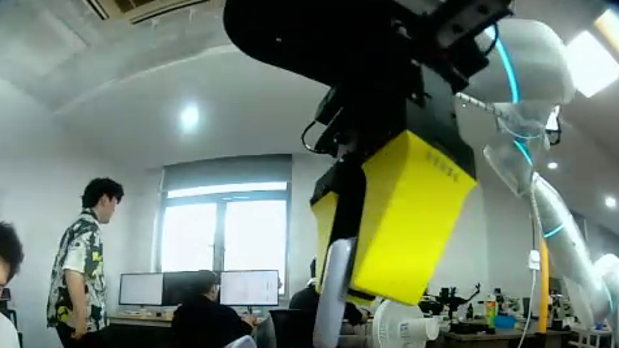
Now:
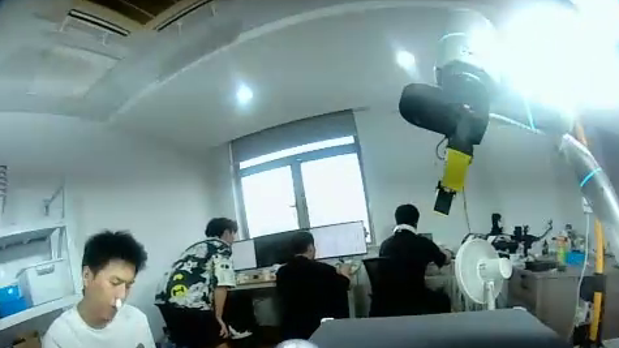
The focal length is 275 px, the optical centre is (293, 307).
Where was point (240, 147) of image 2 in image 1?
[172, 175]
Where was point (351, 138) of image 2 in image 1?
[283, 184]
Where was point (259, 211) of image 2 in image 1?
[177, 247]
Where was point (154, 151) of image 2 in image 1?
[89, 158]
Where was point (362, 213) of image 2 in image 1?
[279, 262]
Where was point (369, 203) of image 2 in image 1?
[288, 254]
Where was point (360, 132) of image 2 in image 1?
[294, 179]
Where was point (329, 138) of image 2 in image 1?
[261, 181]
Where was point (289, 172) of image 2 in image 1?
[215, 210]
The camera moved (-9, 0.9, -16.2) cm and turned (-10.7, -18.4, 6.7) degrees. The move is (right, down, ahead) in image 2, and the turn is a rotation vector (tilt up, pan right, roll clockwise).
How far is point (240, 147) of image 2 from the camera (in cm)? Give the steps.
Same point in image 1: (172, 175)
Lens distortion: too large to triangulate
Depth by eye ~ 311.6 cm
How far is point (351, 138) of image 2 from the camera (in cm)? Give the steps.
Same point in image 1: (283, 184)
Lens distortion: too large to triangulate
Depth by eye ~ 271.2 cm
